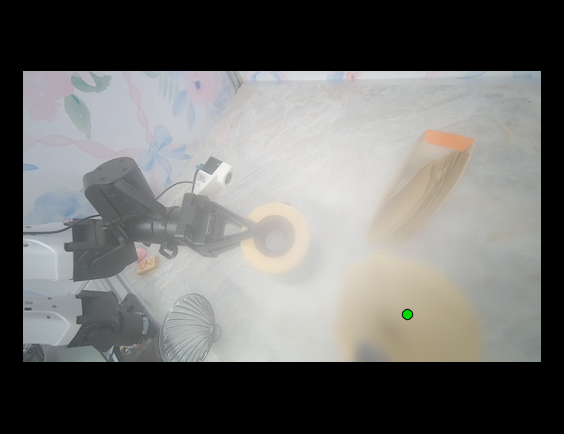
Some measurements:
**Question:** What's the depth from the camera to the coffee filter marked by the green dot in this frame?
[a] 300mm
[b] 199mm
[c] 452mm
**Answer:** b

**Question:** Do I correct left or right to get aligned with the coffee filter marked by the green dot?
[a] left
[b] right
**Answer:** b

